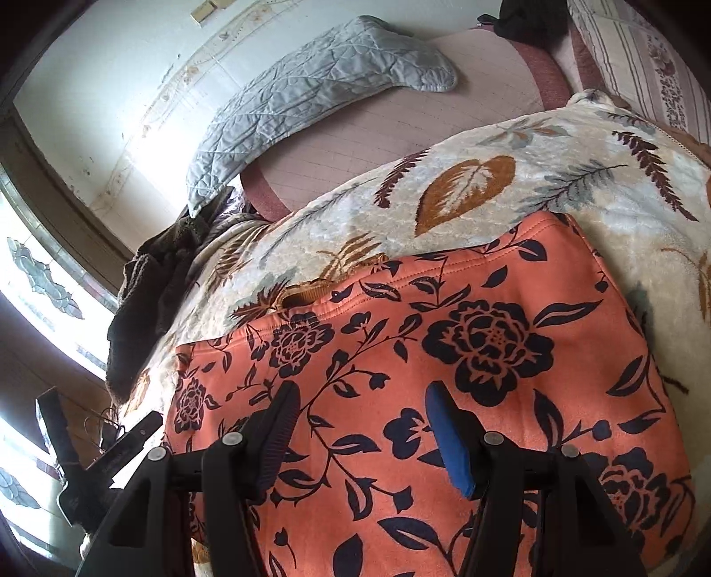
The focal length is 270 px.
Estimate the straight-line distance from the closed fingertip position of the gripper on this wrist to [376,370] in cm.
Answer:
3.7

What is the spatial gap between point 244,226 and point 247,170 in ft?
0.46

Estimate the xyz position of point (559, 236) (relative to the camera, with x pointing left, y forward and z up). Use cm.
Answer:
(-14.0, 14.9, 5.4)

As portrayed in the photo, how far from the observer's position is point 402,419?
0.14 meters

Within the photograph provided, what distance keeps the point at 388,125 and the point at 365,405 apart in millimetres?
493

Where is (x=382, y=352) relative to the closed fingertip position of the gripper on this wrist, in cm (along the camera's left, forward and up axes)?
(-1.3, 4.2, 1.2)

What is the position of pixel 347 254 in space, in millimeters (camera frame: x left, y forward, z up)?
(16, 320, 71)

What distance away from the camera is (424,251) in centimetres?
26.5

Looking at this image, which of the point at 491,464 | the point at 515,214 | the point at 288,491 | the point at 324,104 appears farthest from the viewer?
the point at 324,104

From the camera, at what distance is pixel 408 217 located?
0.31 meters

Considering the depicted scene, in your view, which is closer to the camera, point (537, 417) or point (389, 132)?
point (537, 417)

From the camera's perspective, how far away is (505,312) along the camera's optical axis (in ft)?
0.50

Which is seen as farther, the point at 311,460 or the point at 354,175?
the point at 354,175

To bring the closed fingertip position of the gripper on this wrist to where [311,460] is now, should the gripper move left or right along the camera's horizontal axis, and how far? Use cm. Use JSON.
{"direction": "left", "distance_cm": 3.3}

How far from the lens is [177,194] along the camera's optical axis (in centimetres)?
83.9

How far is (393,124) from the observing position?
1.389 feet

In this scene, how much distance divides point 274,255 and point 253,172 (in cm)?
26.4

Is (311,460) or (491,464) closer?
(491,464)

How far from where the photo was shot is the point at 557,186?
0.684 ft

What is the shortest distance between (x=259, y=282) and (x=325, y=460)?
324 millimetres

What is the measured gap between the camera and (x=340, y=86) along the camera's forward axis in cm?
34.6

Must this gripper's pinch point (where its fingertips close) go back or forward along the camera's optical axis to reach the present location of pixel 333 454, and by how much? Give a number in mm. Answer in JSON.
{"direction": "forward", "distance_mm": 20}

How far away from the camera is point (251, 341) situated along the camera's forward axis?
0.28 m

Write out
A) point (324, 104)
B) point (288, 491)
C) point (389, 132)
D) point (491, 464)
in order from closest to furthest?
point (491, 464)
point (288, 491)
point (324, 104)
point (389, 132)

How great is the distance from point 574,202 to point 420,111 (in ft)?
1.16

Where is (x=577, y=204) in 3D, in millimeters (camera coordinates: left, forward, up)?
(-207, 184, 104)
